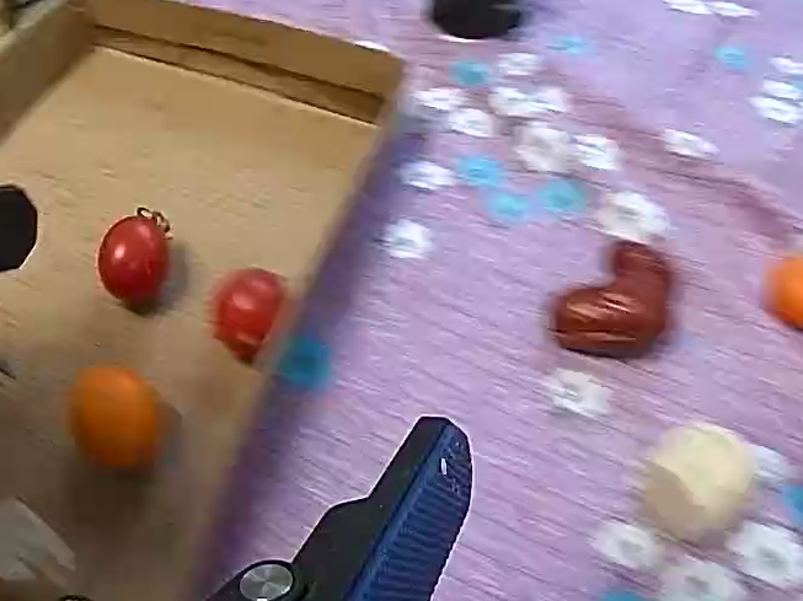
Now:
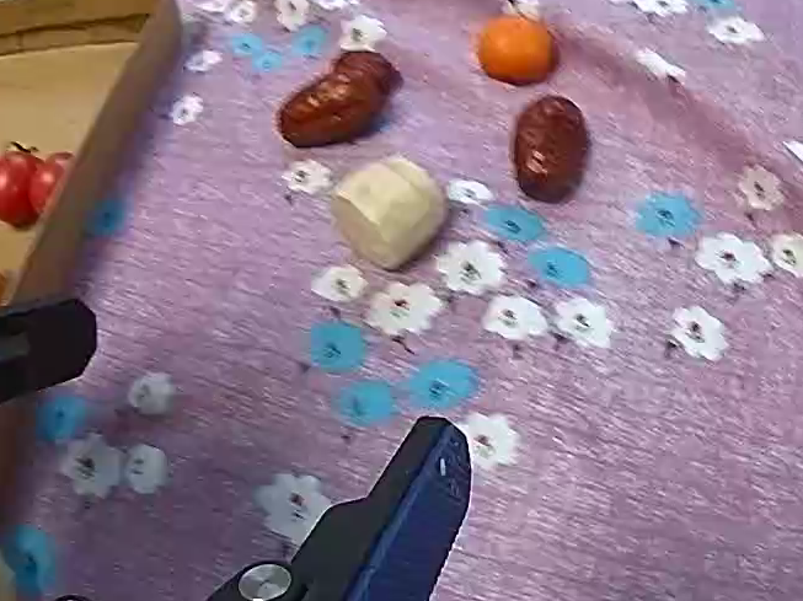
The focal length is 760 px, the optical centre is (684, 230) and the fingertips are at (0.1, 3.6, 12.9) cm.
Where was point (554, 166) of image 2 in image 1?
out of view
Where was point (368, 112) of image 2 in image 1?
[652, 332]
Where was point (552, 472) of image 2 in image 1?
out of view
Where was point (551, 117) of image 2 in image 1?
out of view
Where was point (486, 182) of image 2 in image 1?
[782, 452]
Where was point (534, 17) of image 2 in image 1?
out of view
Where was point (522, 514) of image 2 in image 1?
out of view
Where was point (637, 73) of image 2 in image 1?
out of view
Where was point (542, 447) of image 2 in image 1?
out of view
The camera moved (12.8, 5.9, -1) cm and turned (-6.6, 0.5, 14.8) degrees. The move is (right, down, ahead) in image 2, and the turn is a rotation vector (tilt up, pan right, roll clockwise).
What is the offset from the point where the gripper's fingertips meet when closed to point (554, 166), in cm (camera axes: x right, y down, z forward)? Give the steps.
Match in image 1: out of view, so can't triangulate
Estimated depth ≈ 28.2 cm
Right of the camera = (x − centre x) × depth ÷ focal length = (554 − 684) × 28.2 ÷ 760 = -4.8 cm
Down from the camera = (y − centre y) × depth ÷ focal length = (166 − 230) × 28.2 ÷ 760 = -2.4 cm
From the fingertips = (right, down, depth) − fingertips = (-4.8, -2.4, 28.2) − (0.1, 3.6, 12.9) = (-4.9, -6.0, 15.3) cm
Between the fingers? no
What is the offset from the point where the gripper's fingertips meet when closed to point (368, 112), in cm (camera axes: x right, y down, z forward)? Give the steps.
Match in image 1: (652, 332)
Lens distortion: too large to triangulate
Estimated depth ≈ 29.8 cm
Right of the camera ≈ -13.4 cm
Down from the camera ≈ -5.0 cm
From the fingertips = (right, down, depth) − fingertips = (-13.4, -5.0, 29.8) − (0.1, 3.6, 12.9) = (-13.5, -8.6, 16.9) cm
Between the fingers? no
